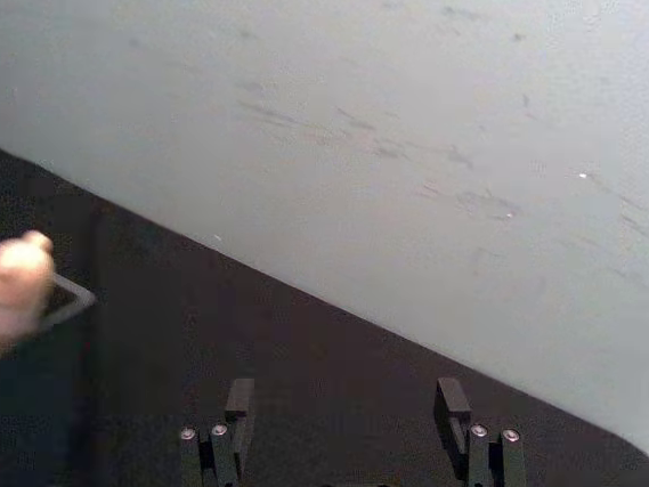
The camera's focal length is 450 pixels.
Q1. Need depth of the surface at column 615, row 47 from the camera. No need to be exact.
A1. The depth is 33cm.

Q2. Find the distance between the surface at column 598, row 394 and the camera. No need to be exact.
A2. 42cm from the camera.

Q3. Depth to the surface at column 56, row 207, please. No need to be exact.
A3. The depth is 47cm.

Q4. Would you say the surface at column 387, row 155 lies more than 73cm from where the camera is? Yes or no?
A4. No

